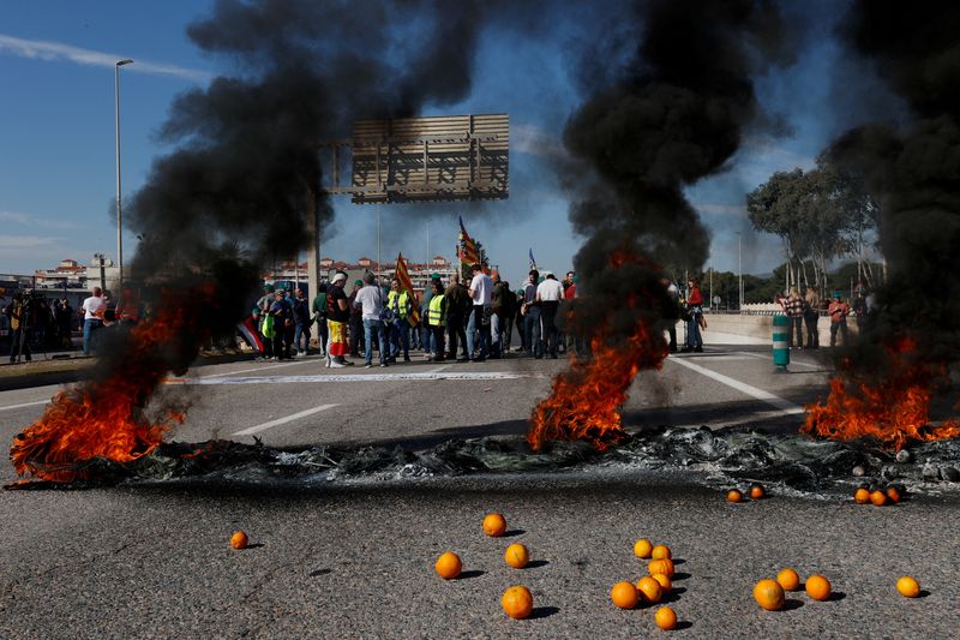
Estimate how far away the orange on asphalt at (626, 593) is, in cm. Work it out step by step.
Edges: (609, 595), (639, 595)
Actual size ≈ 11.5 cm
Size in pixels = 639 - 609 = 30 px
Focal length ≈ 840 px
Distance = focal length × actual size / size in pixels = 840 × 11.5 / 30 = 322.0 cm
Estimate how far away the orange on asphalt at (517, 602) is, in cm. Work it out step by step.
Edges: (517, 585), (517, 619)
Actual size ≈ 13.0 cm
Size in pixels = 619 - 585 = 34 px
Distance = focal length × actual size / size in pixels = 840 × 13.0 / 34 = 321.2 cm
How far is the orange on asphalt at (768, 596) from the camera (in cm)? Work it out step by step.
Edges: (752, 594), (785, 594)
Actual size ≈ 12.4 cm
Size in pixels = 785 - 752 = 33 px
Distance = focal length × actual size / size in pixels = 840 × 12.4 / 33 = 315.6 cm
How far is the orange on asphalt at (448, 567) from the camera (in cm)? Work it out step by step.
Edges: (448, 550), (448, 580)
Actual size ≈ 12.6 cm
Size in pixels = 580 - 550 = 30 px
Distance = focal length × actual size / size in pixels = 840 × 12.6 / 30 = 352.8 cm
